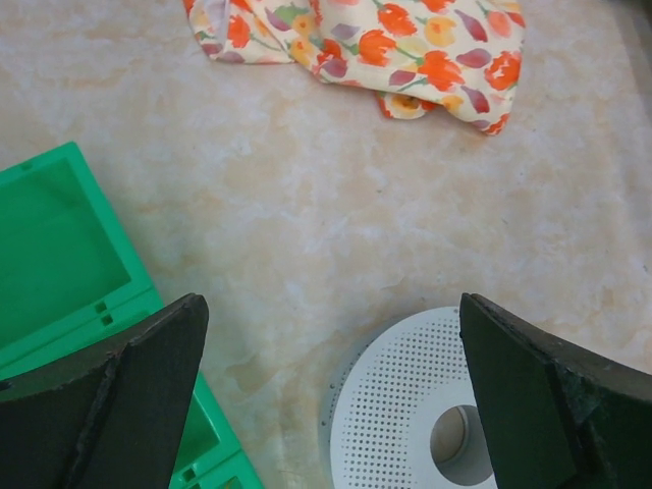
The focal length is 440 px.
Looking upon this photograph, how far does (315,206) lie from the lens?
409 millimetres

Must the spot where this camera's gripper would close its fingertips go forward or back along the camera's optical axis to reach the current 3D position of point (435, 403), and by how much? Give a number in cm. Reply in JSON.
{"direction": "forward", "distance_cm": 16.8}

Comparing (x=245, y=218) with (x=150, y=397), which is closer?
(x=150, y=397)

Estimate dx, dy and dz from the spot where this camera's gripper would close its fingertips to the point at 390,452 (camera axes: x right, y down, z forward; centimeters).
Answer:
(4.3, 12.6, 15.5)

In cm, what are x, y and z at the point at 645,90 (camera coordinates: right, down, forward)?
(36.7, -17.7, 49.4)

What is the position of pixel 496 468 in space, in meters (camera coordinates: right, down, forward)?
(0.045, 0.059, 0.114)

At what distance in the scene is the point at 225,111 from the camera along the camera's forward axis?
41.8 cm

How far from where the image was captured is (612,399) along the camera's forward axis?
0.217 ft

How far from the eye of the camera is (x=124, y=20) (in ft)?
1.393

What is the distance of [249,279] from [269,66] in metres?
0.212

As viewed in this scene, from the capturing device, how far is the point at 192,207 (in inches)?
15.45

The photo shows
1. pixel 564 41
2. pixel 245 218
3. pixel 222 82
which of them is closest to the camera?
pixel 245 218

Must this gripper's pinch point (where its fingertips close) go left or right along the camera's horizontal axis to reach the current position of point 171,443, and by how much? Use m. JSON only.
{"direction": "left", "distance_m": 0.044}

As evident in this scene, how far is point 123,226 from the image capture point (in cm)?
38.1

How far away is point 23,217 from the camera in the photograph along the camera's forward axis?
344 millimetres

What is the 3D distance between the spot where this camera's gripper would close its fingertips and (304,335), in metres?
0.240

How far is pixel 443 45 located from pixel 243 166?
0.212 meters

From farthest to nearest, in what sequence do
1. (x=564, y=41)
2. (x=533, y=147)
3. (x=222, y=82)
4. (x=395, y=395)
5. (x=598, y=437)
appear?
(x=564, y=41) > (x=533, y=147) > (x=222, y=82) > (x=395, y=395) > (x=598, y=437)

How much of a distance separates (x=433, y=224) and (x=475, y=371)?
0.300 m

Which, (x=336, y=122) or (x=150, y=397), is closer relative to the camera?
(x=150, y=397)

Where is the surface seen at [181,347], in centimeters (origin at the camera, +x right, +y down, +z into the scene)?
(-4.0, 2.9, 12.4)

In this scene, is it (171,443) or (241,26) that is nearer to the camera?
(171,443)

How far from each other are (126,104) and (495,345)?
1.317 feet

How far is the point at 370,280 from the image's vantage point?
0.400 metres

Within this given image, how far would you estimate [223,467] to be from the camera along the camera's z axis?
0.277 metres

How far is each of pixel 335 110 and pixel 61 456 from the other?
40.3cm

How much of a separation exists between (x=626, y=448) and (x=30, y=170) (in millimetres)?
353
